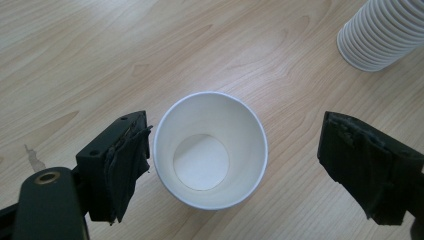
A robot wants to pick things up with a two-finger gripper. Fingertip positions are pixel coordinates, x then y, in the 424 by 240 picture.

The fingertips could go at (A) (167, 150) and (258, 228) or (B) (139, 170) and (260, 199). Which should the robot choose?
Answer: B

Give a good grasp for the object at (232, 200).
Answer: [[154, 122], [262, 186]]

